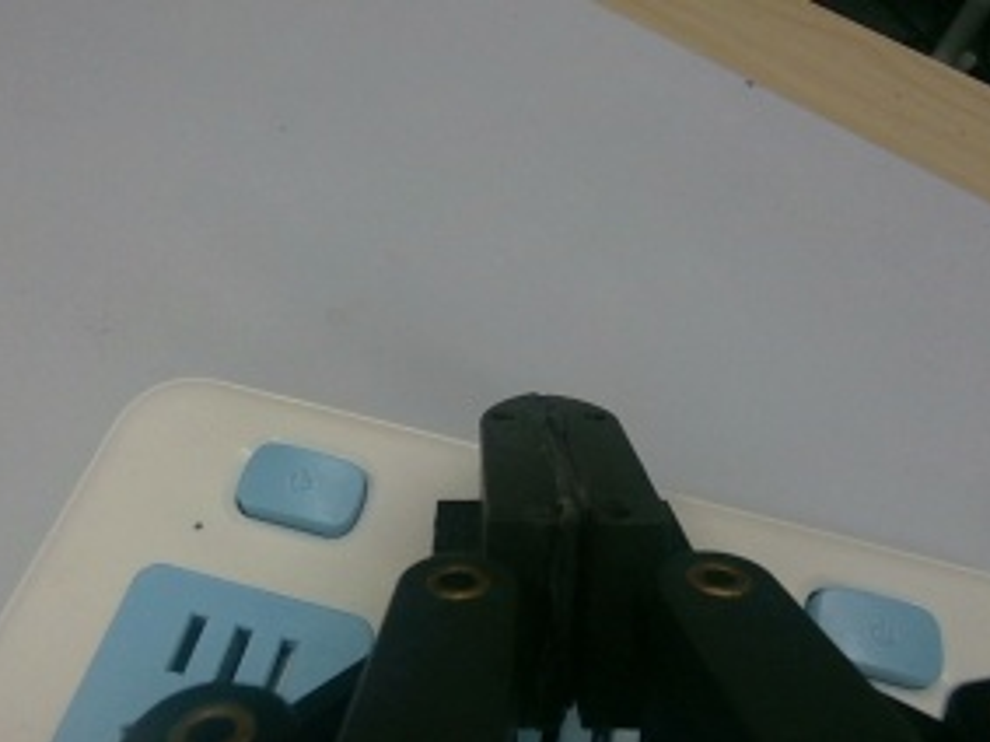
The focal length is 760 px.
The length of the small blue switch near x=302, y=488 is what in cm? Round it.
From one end to the other, the small blue switch near x=302, y=488 is roughly 2 cm.
